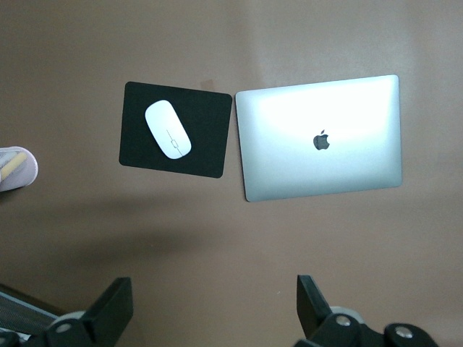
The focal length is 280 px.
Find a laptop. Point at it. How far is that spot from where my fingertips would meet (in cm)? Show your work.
Where the fingertips would meet: pixel (216, 282), depth ≈ 16.4 cm
Laptop: pixel (317, 139), depth ≈ 53.2 cm
Forward = object depth - fingertip depth = 53.2 - 16.4 = 36.8 cm
Right of the fingertips ≈ 16.9 cm
Down from the fingertips ≈ -13.3 cm
Total distance = √(forward² + right² + down²) = √(36.8² + 16.9² + (-13.3)²) = 42.6 cm
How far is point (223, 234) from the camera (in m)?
0.57
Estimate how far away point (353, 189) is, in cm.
54.3
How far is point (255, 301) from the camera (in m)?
0.58
